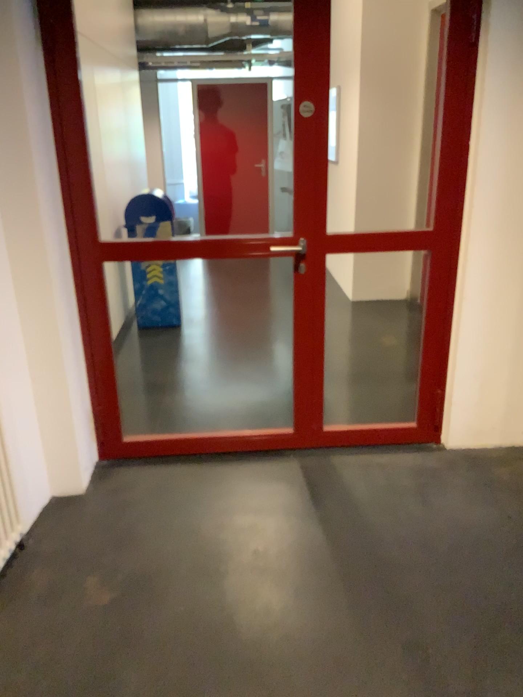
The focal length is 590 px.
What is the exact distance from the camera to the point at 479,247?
2629mm

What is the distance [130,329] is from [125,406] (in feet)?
4.51

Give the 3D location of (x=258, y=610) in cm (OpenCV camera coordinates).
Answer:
(-1, 92, 200)

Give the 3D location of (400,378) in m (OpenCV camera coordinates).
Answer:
(0.91, 0.24, 3.80)

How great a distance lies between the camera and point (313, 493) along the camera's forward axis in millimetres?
2633

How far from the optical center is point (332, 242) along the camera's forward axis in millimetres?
2646

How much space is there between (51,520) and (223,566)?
0.80 m

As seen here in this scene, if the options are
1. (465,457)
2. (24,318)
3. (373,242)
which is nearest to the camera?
(24,318)

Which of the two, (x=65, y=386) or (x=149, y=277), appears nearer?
(x=65, y=386)

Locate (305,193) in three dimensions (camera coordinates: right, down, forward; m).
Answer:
(0.19, -0.64, 2.56)

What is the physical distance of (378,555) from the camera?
2.24 meters

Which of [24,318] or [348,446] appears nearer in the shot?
[24,318]

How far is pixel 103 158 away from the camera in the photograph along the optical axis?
13.9 feet

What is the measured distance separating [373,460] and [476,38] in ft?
6.25

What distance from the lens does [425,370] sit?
291cm

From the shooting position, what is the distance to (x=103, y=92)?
4352 mm

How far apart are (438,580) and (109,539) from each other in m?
1.27

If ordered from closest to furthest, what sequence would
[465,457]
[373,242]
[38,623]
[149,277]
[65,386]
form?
[38,623] → [65,386] → [373,242] → [465,457] → [149,277]

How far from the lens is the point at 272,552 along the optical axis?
7.43 feet

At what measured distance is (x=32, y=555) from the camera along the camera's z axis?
7.49ft

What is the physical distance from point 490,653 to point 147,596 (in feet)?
3.76

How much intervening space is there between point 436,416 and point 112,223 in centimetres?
270

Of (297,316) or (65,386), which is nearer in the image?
(65,386)
